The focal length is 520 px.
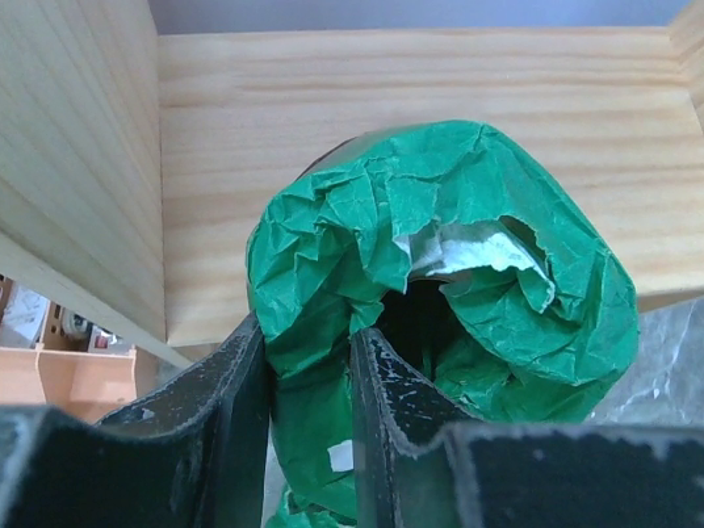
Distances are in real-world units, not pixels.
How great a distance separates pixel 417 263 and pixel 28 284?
0.107m

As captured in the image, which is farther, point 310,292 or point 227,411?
point 310,292

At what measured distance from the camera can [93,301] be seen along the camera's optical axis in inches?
6.55

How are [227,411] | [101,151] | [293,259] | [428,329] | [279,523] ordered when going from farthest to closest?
[279,523]
[101,151]
[428,329]
[293,259]
[227,411]

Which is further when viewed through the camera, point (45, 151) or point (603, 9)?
point (603, 9)

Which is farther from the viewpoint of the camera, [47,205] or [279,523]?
[279,523]

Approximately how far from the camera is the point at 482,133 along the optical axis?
0.120 metres

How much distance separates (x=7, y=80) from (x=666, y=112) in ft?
1.309

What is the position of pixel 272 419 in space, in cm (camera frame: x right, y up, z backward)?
(-2.1, -4.0, -13.3)

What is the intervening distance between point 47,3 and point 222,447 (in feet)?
0.438

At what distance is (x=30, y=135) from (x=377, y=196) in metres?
0.086

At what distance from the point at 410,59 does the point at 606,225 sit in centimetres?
16.8

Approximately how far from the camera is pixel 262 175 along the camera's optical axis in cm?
30.7

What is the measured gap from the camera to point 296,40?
1.106 ft

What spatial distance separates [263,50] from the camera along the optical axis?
332 mm

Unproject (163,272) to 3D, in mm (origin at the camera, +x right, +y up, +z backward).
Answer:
(-103, -5, -277)

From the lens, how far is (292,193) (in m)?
0.111

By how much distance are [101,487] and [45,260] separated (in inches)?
3.99

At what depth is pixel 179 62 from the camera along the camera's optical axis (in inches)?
12.63

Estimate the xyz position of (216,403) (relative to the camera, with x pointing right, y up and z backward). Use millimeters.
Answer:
(-21, -22, -81)

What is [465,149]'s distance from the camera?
0.117 metres

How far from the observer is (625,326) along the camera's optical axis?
4.74 inches

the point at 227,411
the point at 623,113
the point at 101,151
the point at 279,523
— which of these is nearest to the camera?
the point at 227,411
